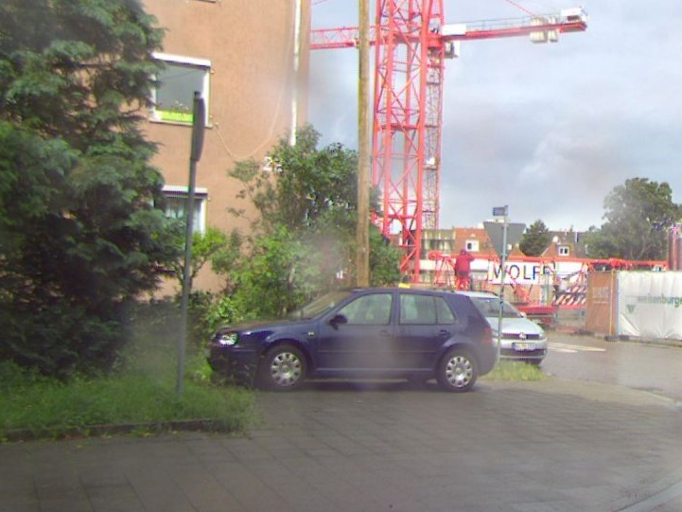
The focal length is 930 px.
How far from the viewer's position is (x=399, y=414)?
9916mm

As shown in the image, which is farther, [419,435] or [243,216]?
[243,216]

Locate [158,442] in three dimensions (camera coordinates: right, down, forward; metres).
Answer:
(-1.55, 1.58, 8.57)

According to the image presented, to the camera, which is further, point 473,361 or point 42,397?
point 473,361

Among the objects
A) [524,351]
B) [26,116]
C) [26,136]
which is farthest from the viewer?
[524,351]

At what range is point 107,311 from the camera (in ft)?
41.5

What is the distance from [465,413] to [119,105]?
18.9 feet

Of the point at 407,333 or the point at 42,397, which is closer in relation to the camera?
the point at 42,397

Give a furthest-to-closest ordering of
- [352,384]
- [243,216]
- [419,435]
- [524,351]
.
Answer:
[243,216] → [524,351] → [352,384] → [419,435]

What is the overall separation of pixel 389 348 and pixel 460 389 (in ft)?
3.77

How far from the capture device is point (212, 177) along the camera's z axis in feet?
72.4

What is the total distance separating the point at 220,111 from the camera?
21.9m

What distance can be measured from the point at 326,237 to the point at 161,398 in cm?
1012

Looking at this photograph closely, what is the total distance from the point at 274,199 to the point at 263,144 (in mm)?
2495

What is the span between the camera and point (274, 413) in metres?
9.80

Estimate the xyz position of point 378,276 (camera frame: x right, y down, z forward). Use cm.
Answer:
(75, 39, 1770)

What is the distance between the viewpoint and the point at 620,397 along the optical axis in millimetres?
12356

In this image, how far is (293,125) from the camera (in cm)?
2064

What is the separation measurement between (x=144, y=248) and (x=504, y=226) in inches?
270

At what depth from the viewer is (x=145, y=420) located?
8.72 meters

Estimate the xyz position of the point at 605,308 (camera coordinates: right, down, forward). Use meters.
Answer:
(7.71, 1.45, 26.27)

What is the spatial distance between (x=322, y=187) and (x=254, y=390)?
9.01m

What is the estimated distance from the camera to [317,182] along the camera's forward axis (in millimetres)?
20056
